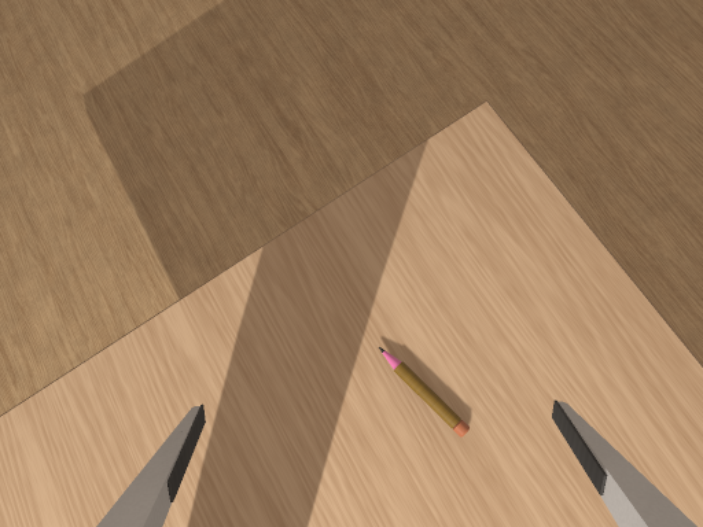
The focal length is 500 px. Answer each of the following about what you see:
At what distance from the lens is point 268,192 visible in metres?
1.383

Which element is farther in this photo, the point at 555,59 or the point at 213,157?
the point at 213,157

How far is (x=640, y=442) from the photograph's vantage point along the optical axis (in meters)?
0.346

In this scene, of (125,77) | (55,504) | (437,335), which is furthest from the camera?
(125,77)

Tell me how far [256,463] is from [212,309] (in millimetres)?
128

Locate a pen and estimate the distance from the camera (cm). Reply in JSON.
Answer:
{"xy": [427, 394], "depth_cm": 36.8}

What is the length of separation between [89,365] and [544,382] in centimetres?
37.1

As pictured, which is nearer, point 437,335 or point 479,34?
point 437,335

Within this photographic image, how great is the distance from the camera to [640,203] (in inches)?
47.14

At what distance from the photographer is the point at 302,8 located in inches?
58.87

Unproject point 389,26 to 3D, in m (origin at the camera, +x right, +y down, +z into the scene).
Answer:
(0.107, -0.671, 1.428)

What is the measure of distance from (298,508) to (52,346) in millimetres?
1294

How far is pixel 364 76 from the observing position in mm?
1408

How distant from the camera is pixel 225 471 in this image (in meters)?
0.393

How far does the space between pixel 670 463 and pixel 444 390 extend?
0.156 metres

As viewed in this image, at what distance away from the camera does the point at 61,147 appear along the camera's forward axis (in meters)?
1.546

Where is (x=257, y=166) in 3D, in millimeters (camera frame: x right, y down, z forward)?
(-262, -270, 1407)

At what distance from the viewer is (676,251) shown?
116.0 cm
